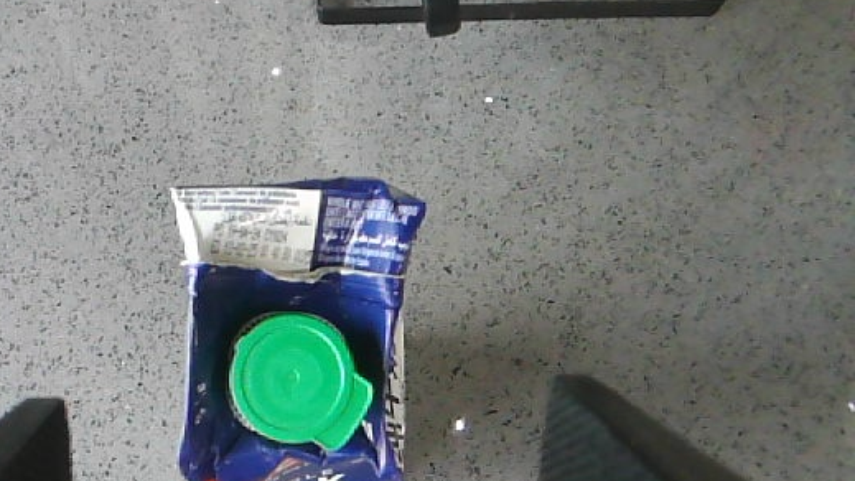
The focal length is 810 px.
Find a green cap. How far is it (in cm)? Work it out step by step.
Pixel: (297, 387)
Edge pixels: (231, 368), (371, 390)
Span in the image = sqrt((371 - 231)**2 + (390 - 368)**2) = 142 px
Physical span ~ 3.5 cm
Distance from the camera = focal length * physical span / span in the image = 810 * 3.5 / 142 = 20.0 cm
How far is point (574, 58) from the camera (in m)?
0.45
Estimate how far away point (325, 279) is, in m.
0.21
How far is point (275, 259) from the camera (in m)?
0.21
